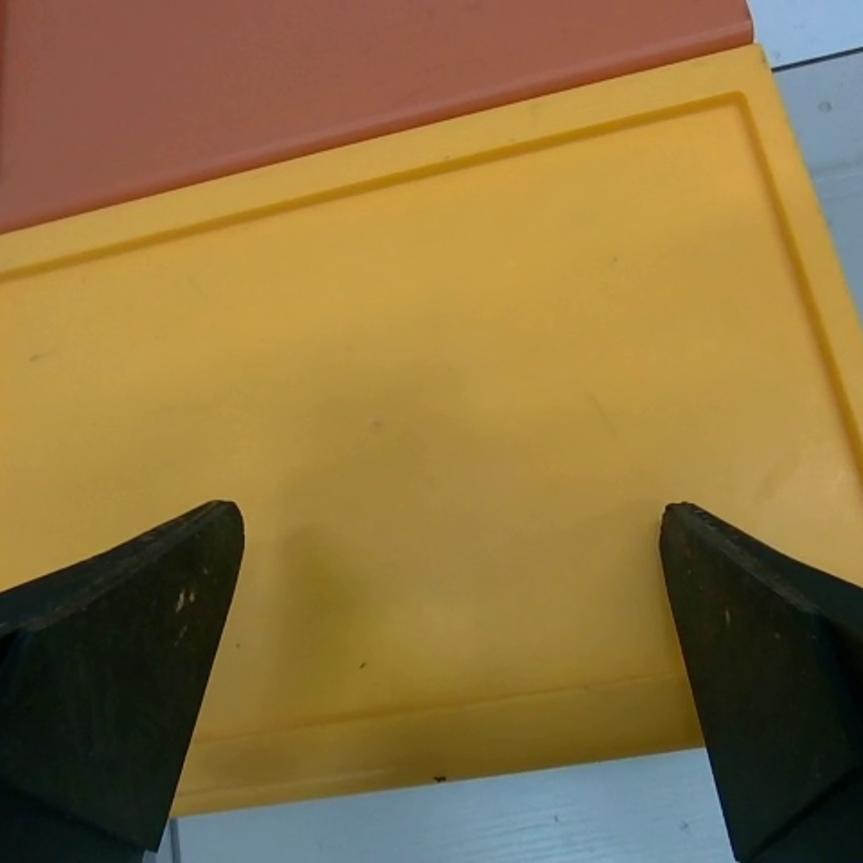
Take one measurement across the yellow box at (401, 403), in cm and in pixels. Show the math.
Physical size ≈ 16.3 cm
Endpoints: (337, 149), (495, 771)
Size in pixels = sqrt((495 - 337)^2 + (771 - 149)^2) = 642 px
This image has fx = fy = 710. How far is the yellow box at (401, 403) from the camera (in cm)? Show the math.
Depth = focal length * physical size / size in pixels = 710 * 16.3 / 642 = 18.0 cm
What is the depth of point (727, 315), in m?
0.164
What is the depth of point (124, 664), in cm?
10.2
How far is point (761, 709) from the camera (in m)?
0.098
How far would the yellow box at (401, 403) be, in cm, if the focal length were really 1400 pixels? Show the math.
Depth = focal length * physical size / size in pixels = 1400 * 16.3 / 642 = 35.5 cm
